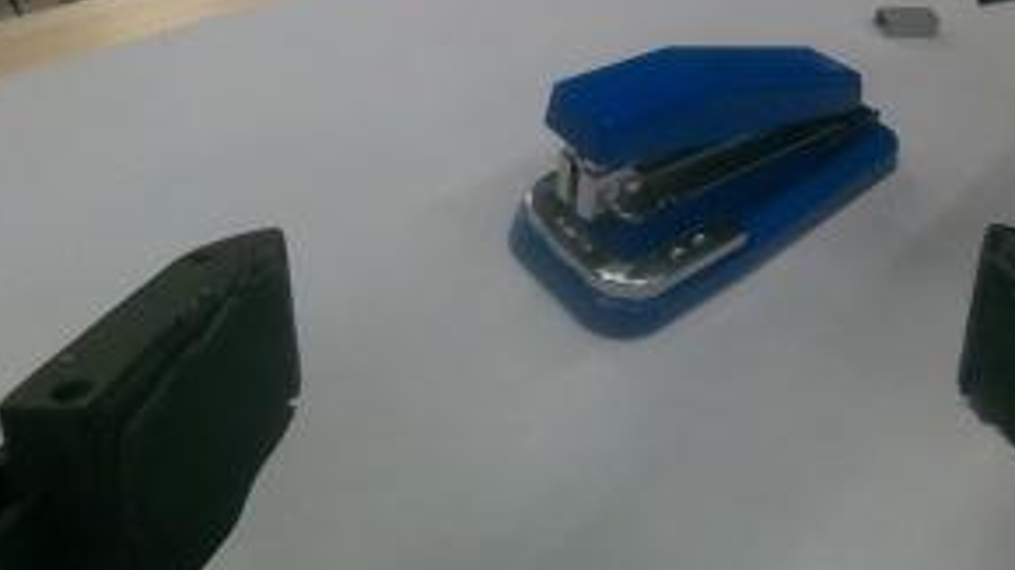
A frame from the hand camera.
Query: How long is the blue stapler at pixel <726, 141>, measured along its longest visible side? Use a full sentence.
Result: Taking its longest dimension, the blue stapler at pixel <726, 141> measures about 11.3 cm.
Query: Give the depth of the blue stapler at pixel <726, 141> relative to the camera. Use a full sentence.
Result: The blue stapler at pixel <726, 141> lies at roughly 22.2 cm from the camera.
